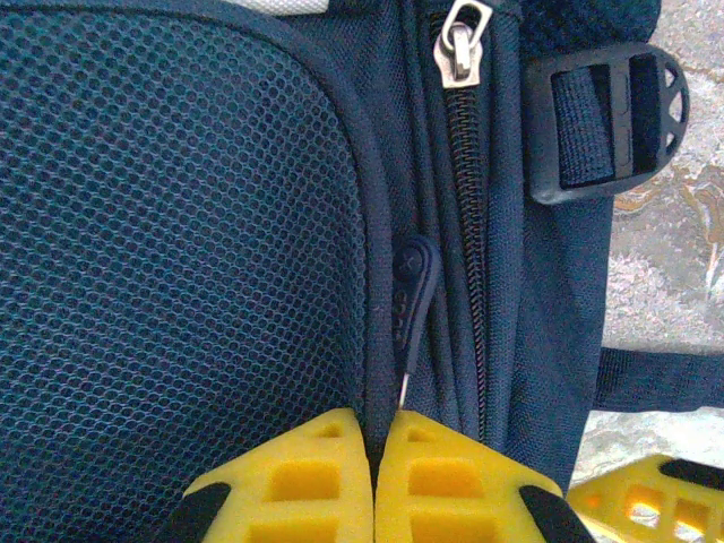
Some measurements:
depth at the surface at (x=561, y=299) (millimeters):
147
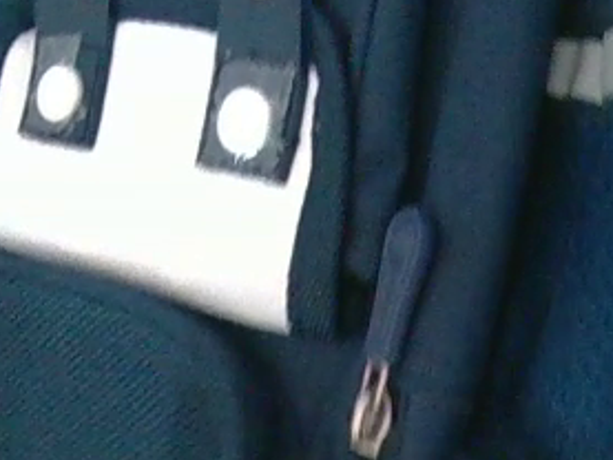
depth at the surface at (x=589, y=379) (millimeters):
139
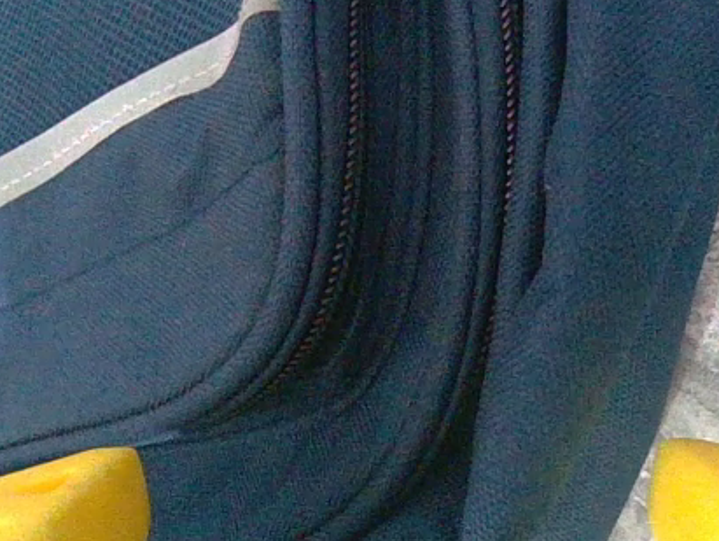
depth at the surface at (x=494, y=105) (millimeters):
106
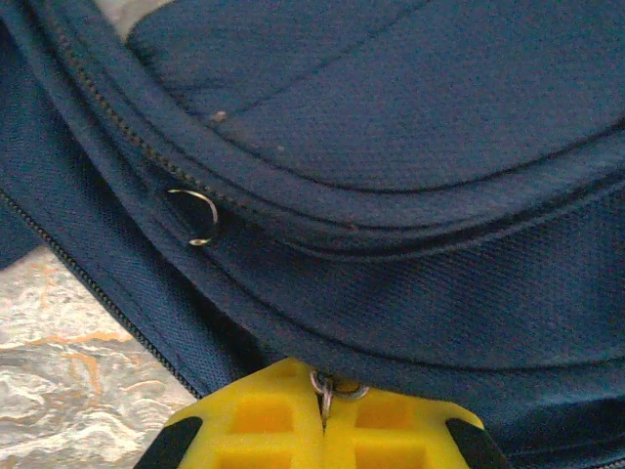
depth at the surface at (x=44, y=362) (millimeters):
161
